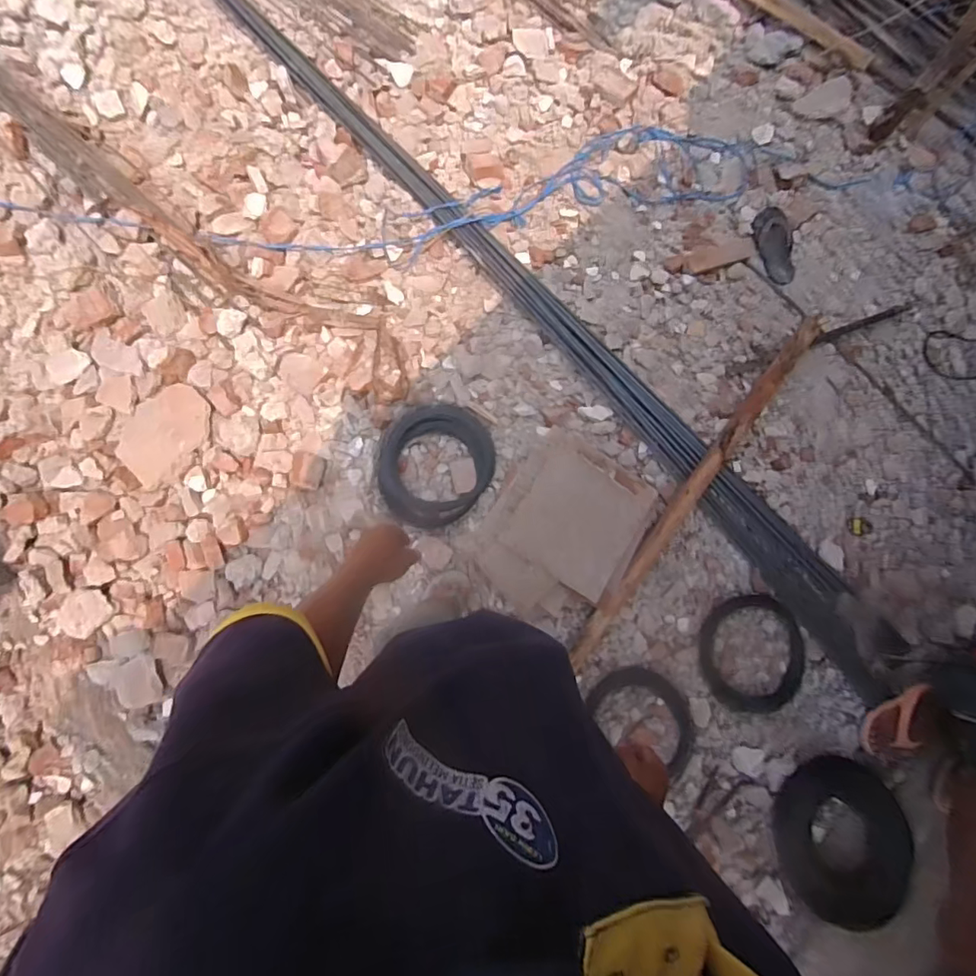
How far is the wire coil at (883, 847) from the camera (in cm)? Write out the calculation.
Edges: (842, 756), (842, 928)
Physical span: about 42.7 cm
Span in the image = 928 - 756 = 172 px
Focal length: about 510 px
Distance from the camera = focal length * physical span / span in the image = 510 * 42.7 / 172 = 126.6 cm
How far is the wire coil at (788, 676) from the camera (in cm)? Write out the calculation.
Edges: (751, 593), (751, 713)
Physical span: about 31.9 cm
Span in the image = 713 - 593 = 120 px
Distance from the camera = focal length * physical span / span in the image = 510 * 31.9 / 120 = 135.6 cm
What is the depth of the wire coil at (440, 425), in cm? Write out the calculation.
Edges: (436, 402), (436, 529)
Physical span: about 37.1 cm
Span in the image = 529 - 402 = 127 px
Distance from the camera = focal length * physical span / span in the image = 510 * 37.1 / 127 = 149.0 cm
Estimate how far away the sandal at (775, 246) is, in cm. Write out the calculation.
Edges: (765, 207), (787, 285)
Physical span: about 24.3 cm
Span in the image = sqrt((787 - 765)^2 + (285 - 207)^2) = 81 px
Distance from the camera = focal length * physical span / span in the image = 510 * 24.3 / 81 = 153.0 cm
